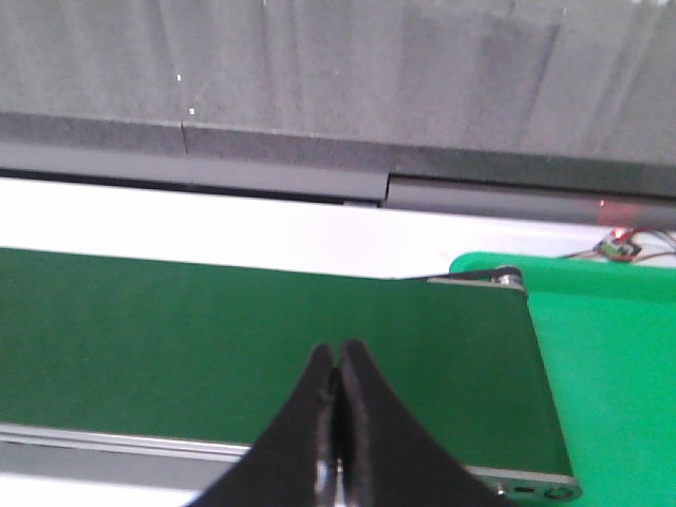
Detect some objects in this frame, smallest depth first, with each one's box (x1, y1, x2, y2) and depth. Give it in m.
- dark green board: [0, 249, 570, 474]; 0.362 m
- dark green board: [452, 253, 676, 507]; 0.479 m

